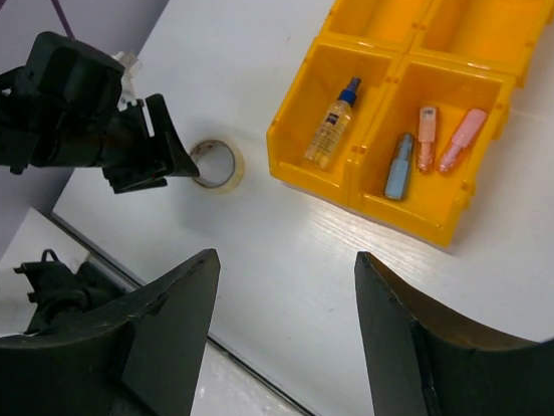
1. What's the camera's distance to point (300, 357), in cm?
approximately 47.4 cm
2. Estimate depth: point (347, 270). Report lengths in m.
approximately 0.476 m
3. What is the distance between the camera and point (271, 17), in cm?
approximately 63.6 cm
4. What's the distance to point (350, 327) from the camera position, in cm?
approximately 45.7 cm
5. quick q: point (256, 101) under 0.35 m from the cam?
no
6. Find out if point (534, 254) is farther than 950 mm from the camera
no
